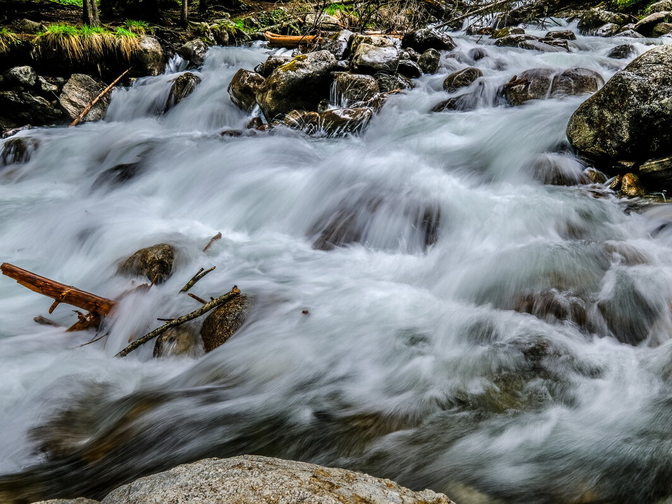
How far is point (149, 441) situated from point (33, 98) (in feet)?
31.1

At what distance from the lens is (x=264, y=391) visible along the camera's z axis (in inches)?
122

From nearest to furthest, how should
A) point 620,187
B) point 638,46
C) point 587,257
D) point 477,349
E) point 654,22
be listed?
1. point 477,349
2. point 587,257
3. point 620,187
4. point 638,46
5. point 654,22

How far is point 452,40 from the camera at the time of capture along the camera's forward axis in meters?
10.7

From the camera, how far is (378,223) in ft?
17.2

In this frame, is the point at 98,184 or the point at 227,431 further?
the point at 98,184

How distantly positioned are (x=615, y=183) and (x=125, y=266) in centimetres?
567

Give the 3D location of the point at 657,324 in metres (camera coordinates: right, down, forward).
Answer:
(2.52, 0.57, 3.34)

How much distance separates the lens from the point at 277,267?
4.84 metres

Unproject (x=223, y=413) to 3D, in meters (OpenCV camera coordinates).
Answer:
(-0.75, 1.07, 2.88)

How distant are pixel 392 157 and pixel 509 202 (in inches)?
80.7

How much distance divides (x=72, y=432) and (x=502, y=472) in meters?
2.63

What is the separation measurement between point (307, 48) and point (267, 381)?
34.3ft

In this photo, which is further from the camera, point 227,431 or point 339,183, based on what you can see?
point 339,183

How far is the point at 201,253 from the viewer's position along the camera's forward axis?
5118mm

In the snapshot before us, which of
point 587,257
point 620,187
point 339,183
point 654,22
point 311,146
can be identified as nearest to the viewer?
point 587,257

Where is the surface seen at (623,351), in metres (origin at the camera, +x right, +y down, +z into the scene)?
(2.12, 0.73, 3.13)

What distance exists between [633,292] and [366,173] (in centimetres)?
369

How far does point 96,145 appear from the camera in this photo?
27.2 feet

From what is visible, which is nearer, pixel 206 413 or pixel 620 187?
pixel 206 413

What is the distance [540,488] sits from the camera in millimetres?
2038

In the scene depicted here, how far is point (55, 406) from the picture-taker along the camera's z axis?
3.08 m

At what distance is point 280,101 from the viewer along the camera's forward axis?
8184 millimetres
